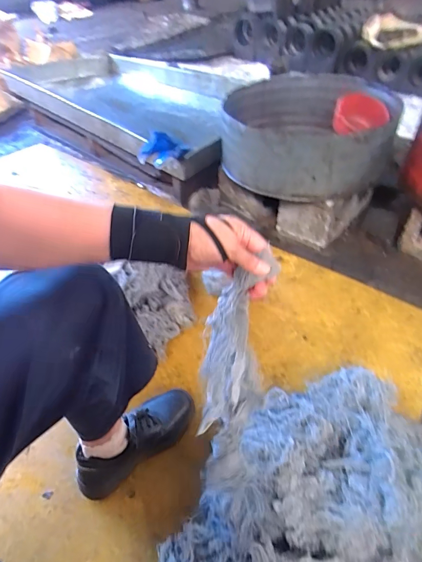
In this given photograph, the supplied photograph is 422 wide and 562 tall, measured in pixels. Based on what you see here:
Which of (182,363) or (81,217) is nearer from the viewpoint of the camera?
(81,217)

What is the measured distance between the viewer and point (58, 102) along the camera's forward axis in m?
1.686

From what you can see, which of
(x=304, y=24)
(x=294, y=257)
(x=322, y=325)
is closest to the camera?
(x=322, y=325)

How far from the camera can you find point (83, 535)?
0.641 m

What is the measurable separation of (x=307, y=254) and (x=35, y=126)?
5.449ft

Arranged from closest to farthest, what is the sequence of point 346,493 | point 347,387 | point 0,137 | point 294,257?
point 346,493
point 347,387
point 294,257
point 0,137

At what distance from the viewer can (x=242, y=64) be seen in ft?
8.091

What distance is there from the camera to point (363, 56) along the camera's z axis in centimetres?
224.4

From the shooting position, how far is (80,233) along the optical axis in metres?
0.365

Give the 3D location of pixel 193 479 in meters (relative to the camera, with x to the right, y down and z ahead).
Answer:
(-0.034, 0.393, 0.705)

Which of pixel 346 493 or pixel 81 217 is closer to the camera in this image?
pixel 81 217

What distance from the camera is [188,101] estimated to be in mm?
1957

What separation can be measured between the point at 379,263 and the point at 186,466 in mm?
826

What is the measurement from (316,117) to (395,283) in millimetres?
715

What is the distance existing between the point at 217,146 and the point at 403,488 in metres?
1.140

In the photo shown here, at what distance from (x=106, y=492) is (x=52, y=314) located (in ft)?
1.525

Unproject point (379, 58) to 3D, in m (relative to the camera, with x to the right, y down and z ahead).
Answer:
(1.071, -1.417, 2.266)

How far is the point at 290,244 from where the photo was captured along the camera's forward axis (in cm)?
121.3

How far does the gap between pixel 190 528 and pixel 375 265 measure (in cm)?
89.7

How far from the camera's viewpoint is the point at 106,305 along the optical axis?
425 mm

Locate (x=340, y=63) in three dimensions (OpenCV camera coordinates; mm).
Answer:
(836, -1406, 2301)

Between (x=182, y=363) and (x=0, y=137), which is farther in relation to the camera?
(x=0, y=137)

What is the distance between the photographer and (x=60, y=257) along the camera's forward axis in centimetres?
37.8
